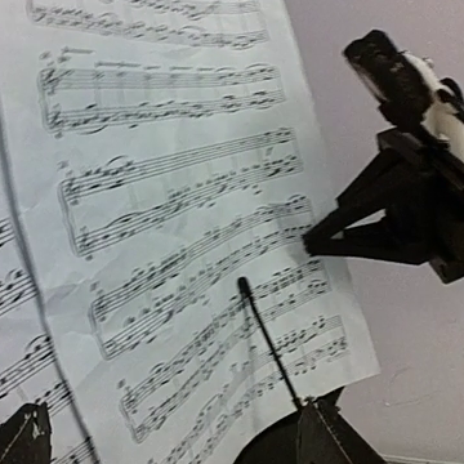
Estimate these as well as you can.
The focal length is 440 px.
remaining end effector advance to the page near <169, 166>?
Around 0.125 m to go.
